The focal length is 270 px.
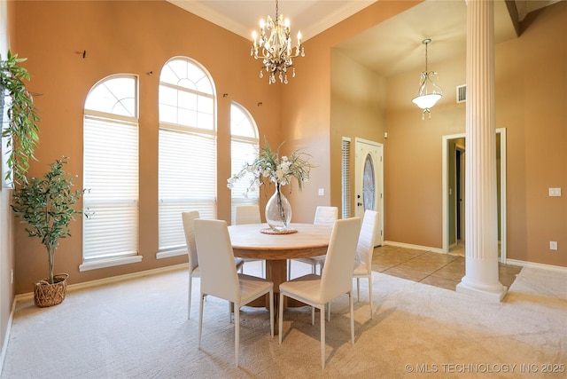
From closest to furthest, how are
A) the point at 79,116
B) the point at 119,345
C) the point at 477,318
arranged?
the point at 119,345, the point at 477,318, the point at 79,116

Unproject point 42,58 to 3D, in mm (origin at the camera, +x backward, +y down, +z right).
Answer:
(-2930, -1432, -2628)

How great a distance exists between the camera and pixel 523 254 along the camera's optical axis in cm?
413

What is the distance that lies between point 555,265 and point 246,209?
177 inches

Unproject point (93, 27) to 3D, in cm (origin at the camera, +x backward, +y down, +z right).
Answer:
(-325, -196, -230)

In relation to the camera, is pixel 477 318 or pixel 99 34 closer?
pixel 477 318

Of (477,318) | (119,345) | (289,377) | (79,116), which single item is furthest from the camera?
(79,116)

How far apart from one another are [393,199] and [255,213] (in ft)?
10.8

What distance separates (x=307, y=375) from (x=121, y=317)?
1808 millimetres

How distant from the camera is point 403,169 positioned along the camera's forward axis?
542cm

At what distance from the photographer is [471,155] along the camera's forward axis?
3000 mm

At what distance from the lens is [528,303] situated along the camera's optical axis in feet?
8.93

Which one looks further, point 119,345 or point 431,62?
point 431,62

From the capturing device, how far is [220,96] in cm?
441

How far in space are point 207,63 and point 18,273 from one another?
3598 millimetres

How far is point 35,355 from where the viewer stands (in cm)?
189

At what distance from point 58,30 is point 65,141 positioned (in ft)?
4.07

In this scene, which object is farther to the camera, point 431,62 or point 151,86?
point 431,62

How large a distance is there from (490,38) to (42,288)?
5.35m

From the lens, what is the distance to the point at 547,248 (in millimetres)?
3918

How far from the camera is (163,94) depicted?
3908mm

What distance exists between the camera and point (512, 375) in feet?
5.57

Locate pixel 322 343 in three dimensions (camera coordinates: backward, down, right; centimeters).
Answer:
(-174, 100, 25)
